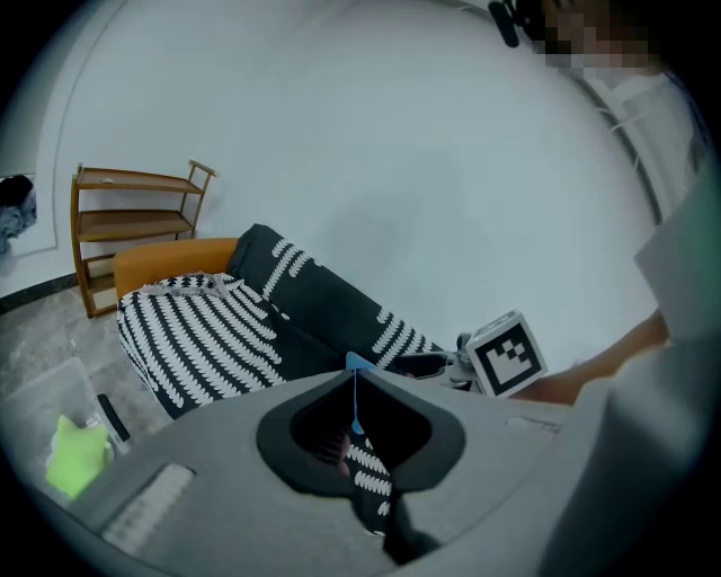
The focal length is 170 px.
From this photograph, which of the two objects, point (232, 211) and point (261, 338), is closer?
point (261, 338)

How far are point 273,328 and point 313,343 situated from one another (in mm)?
196

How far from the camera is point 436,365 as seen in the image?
238 millimetres

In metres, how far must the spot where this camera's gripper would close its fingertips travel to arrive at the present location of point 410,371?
0.194

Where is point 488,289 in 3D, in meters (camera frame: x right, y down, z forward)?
(0.621, 0.014, 0.716)

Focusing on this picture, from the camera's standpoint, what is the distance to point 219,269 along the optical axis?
2.284ft

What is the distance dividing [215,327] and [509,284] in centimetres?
128.2

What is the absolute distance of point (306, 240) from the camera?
0.819 metres

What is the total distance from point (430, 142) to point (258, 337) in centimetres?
110.5

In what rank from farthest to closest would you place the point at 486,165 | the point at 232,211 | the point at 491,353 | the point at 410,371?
the point at 232,211 > the point at 486,165 > the point at 410,371 > the point at 491,353

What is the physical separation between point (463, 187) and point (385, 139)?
0.415 meters

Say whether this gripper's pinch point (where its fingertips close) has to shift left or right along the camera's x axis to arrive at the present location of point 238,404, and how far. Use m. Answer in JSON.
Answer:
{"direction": "left", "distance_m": 0.061}

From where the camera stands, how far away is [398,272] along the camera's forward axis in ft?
2.544

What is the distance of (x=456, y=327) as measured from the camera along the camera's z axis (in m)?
0.783

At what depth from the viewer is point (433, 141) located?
0.603 m

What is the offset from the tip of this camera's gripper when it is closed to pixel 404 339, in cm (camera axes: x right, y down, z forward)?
(20.4, 19.9, 66.2)

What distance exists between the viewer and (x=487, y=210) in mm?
635

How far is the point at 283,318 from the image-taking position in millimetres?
785

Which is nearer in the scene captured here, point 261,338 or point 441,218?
point 261,338

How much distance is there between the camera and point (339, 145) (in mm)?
680

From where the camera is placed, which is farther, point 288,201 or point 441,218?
point 288,201

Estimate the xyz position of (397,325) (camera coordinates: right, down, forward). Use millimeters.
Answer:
(176, 184, 788)

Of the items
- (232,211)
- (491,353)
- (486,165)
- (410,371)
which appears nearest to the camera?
(491,353)

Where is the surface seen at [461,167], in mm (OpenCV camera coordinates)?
(454, -534, 611)

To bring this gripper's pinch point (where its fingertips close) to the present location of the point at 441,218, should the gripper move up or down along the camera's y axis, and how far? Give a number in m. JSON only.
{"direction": "up", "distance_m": 0.355}

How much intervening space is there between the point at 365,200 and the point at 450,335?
0.776 meters

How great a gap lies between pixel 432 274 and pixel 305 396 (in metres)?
0.775
